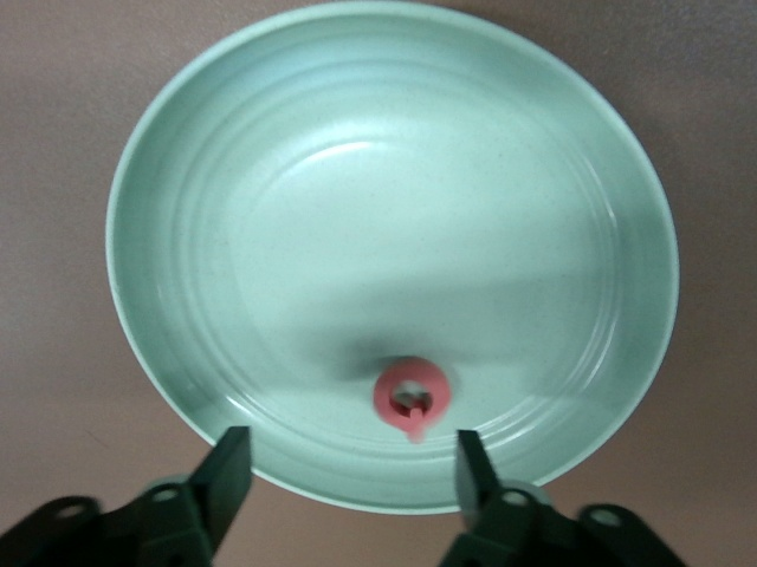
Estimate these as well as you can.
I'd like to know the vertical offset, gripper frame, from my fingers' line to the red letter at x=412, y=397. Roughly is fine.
Up: 1 centimetre.
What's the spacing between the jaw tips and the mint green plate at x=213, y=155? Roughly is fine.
12 centimetres.
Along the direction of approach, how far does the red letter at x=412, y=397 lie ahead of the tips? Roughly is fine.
4 centimetres.
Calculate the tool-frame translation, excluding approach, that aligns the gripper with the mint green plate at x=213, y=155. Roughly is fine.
Go 5 centimetres left and 11 centimetres up.
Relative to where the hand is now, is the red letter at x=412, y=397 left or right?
Right.
